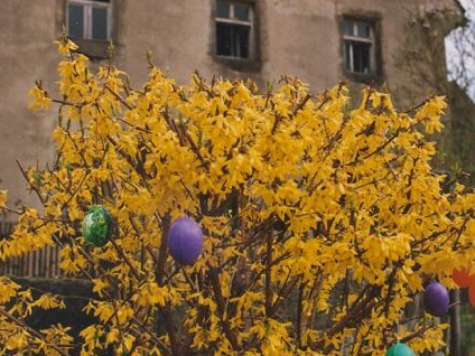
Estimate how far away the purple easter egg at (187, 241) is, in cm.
296.7
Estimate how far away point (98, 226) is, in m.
3.242
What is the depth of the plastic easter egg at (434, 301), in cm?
358.3
